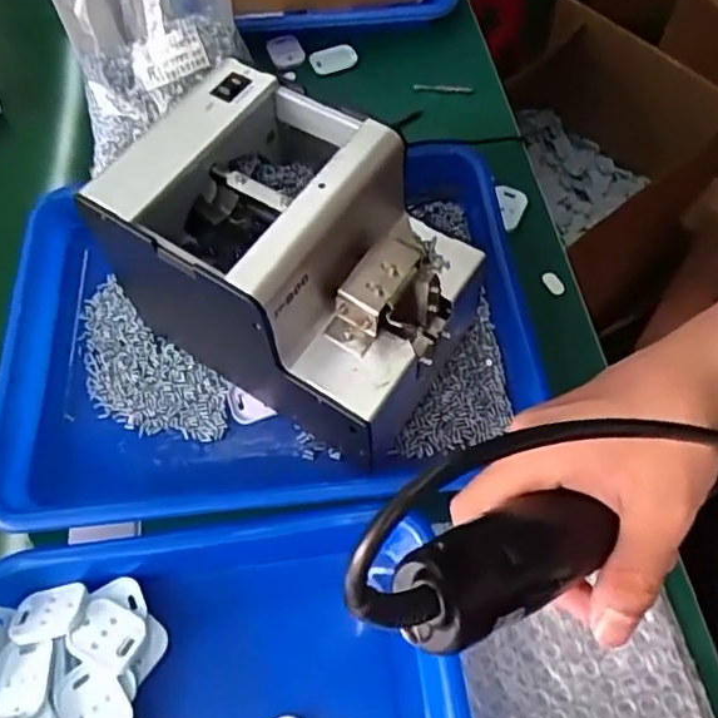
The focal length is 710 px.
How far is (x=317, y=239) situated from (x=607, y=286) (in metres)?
0.794

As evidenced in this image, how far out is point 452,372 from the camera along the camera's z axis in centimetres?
45.7

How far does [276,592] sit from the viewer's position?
1.339 ft

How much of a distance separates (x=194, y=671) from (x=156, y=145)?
0.273 m

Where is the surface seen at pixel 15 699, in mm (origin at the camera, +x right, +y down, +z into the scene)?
(-167, 163, 367)

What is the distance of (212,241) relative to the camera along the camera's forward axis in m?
0.436

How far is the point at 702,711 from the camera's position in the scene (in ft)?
1.234

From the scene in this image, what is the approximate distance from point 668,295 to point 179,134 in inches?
37.32

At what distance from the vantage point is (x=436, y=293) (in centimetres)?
38.3

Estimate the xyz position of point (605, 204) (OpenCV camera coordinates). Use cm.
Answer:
(42.1, -26.6, 120.1)

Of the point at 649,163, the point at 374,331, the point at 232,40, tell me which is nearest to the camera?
the point at 374,331

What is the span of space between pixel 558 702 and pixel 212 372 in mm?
262

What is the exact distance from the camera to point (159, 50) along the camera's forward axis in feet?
1.523

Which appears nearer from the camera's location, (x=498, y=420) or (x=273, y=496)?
(x=273, y=496)

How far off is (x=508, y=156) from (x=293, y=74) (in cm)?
19.9

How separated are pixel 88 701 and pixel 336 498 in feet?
0.506

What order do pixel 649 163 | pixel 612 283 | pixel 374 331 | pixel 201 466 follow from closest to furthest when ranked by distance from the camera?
pixel 374 331
pixel 201 466
pixel 612 283
pixel 649 163

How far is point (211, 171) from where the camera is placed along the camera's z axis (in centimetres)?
37.6

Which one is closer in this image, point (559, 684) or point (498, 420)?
point (559, 684)

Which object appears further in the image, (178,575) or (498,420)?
(498,420)

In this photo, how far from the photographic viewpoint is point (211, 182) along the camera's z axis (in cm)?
38.3

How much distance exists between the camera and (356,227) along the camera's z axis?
373mm

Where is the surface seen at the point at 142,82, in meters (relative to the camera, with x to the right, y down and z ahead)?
(-0.154, -0.197, 0.481)
